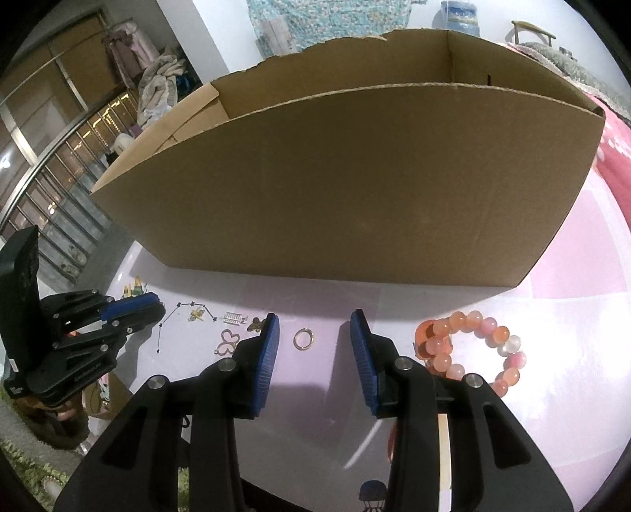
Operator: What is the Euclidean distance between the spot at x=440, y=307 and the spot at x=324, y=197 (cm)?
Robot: 9.1cm
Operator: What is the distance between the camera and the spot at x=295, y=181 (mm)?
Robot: 82mm
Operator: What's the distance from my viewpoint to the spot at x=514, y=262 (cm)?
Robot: 8.9cm
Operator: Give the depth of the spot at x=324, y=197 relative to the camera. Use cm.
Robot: 8.6cm
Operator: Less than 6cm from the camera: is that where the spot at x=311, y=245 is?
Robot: no
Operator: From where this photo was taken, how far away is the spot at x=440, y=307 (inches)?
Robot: 4.8in
